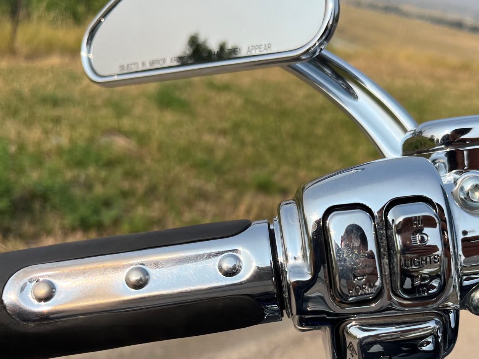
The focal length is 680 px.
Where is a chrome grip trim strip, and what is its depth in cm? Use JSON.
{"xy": [161, 282], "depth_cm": 21.6}
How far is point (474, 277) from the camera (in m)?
0.216
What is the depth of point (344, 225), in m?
0.204
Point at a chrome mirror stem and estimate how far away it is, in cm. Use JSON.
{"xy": [359, 100], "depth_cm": 31.5}
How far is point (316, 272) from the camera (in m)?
0.207
